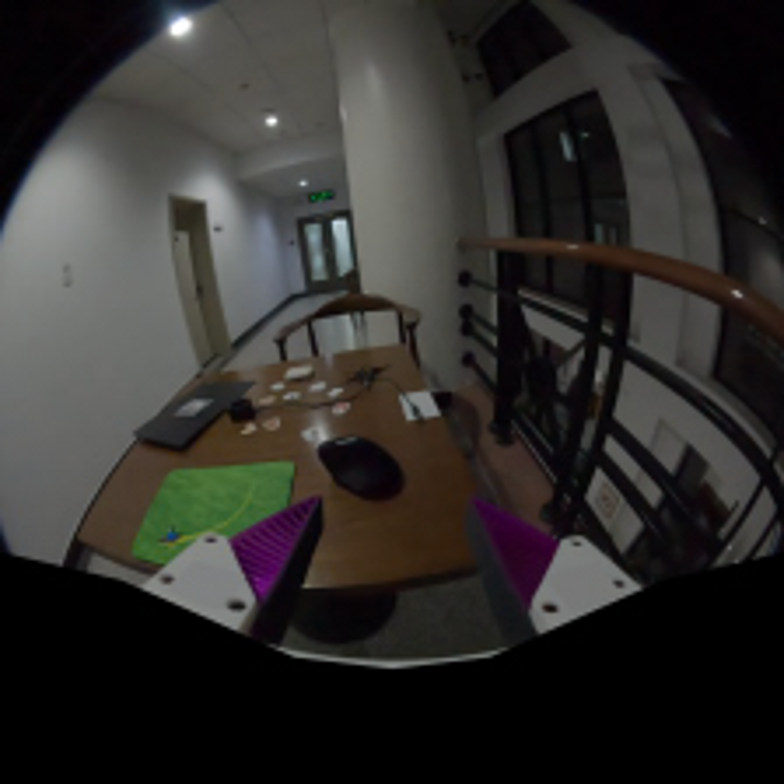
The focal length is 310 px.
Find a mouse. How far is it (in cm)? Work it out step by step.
Location: (362, 463)
Edge pixels: (327, 469), (400, 469)
Apparent size = 400 - 327 = 73 px
True size ≈ 9.6 cm
Depth = focal length × true size / apparent size = 310 × 9.6 / 73 = 40.8 cm
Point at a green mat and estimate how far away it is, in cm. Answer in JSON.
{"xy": [211, 512], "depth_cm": 35.2}
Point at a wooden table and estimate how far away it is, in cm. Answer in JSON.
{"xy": [393, 526], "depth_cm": 33.2}
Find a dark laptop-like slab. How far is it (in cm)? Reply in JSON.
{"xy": [176, 421], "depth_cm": 58.0}
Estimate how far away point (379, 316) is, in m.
1.932
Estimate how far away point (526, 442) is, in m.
1.323
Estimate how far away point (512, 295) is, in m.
1.041
